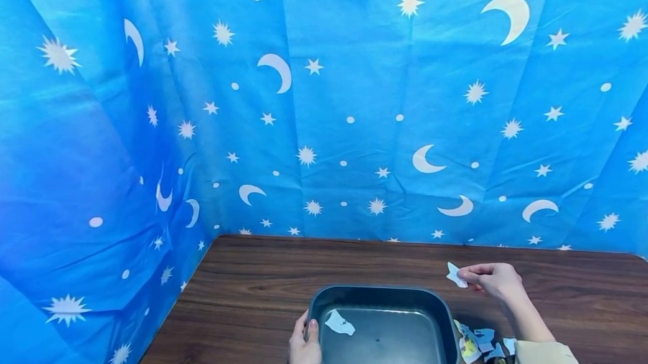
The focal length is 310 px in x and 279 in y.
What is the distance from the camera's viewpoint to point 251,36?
0.517 metres

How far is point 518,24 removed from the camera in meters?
0.450

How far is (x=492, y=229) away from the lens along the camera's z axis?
2.217ft

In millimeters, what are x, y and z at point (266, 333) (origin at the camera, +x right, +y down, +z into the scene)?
(-109, 317, 578)

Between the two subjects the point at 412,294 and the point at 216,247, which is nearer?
the point at 412,294

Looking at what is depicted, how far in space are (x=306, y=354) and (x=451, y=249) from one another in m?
0.435

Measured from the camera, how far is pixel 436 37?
0.468 metres

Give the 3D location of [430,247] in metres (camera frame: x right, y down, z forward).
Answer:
(0.257, 0.176, 0.735)

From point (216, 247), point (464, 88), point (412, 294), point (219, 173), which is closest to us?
point (464, 88)

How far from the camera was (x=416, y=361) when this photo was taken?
512mm

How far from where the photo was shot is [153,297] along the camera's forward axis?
1.757ft

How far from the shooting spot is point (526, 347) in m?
0.366

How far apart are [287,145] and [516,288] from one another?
469mm

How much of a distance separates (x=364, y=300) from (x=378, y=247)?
0.163m

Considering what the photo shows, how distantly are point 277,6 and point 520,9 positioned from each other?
35.7 centimetres

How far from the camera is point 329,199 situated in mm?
699

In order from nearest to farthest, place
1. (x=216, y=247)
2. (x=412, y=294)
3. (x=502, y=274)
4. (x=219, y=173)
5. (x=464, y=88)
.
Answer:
(x=502, y=274)
(x=464, y=88)
(x=412, y=294)
(x=219, y=173)
(x=216, y=247)

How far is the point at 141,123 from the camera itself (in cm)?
46.9

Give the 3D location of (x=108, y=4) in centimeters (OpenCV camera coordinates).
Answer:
(-26.3, -24.1, 37.7)

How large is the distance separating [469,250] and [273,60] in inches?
24.31

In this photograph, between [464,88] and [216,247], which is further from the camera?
[216,247]

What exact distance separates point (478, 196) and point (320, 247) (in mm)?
380

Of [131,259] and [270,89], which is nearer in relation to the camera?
[131,259]
